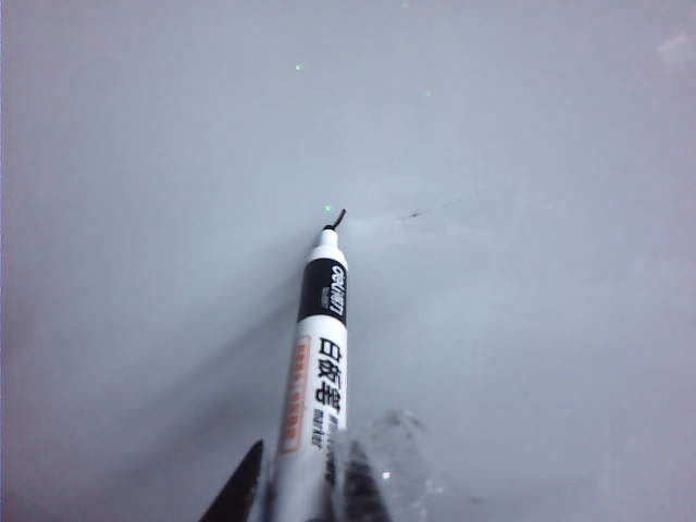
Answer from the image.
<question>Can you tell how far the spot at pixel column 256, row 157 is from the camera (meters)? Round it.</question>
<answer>0.18 meters</answer>
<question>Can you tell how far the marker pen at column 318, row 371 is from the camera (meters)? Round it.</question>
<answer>0.11 meters</answer>
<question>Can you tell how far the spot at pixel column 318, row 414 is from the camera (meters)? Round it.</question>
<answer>0.10 meters</answer>
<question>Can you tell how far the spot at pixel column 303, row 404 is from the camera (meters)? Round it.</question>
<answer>0.10 meters</answer>
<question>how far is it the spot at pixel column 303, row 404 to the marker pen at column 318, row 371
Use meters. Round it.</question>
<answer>0.01 meters</answer>
